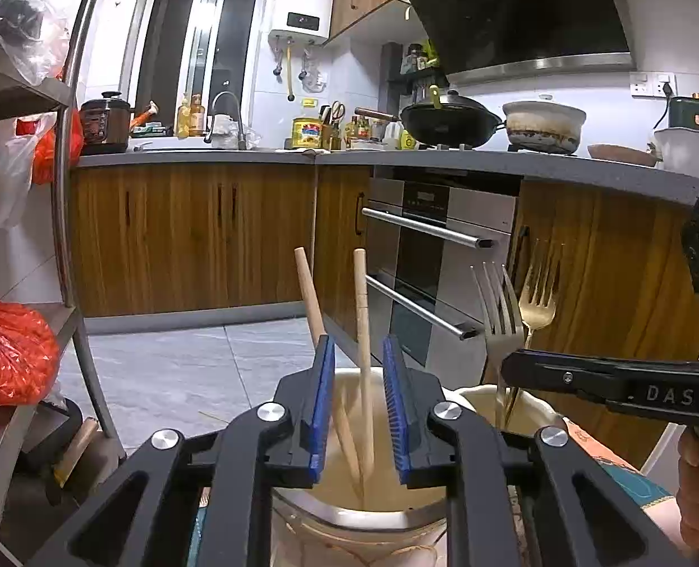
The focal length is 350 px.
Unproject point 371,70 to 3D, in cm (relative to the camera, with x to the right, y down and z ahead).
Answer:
(12.2, -123.1, 173.1)

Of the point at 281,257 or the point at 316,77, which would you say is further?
the point at 316,77

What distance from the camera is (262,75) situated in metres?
1.72

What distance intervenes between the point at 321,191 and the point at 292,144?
18.57 inches

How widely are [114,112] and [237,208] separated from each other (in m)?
0.75

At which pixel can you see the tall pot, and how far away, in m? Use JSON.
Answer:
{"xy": [360, 535], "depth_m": 0.078}

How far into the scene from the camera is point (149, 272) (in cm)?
129.6

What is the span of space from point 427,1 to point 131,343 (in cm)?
192.7

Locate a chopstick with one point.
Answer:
(363,333)

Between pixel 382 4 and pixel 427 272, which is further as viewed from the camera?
pixel 382 4

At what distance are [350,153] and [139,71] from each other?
4.970 feet

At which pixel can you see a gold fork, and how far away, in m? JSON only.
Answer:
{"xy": [539, 300], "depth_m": 0.206}

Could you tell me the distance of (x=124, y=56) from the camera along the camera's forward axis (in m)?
1.24

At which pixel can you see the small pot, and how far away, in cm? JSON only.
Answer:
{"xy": [533, 412], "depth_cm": 17.8}

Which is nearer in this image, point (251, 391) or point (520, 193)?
point (520, 193)

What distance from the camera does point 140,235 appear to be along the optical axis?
1.23 meters

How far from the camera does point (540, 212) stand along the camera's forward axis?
1.840ft

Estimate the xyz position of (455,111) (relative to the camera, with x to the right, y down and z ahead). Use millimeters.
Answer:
(337, -544, 968)

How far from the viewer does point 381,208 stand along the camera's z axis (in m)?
1.06

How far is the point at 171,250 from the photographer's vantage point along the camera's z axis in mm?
1315

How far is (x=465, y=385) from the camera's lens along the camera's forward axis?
785mm

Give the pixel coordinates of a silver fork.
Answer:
(497, 311)
